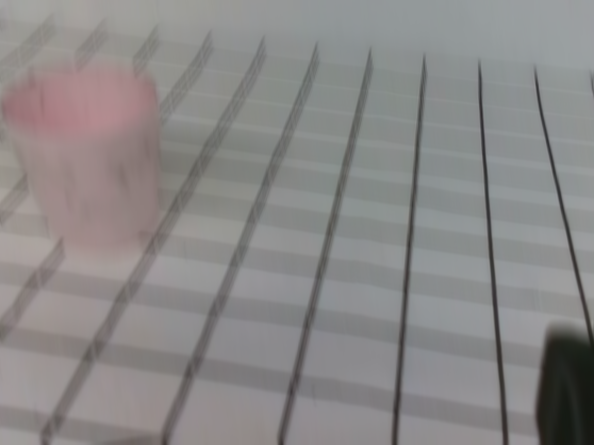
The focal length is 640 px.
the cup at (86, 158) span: 10.1 centimetres
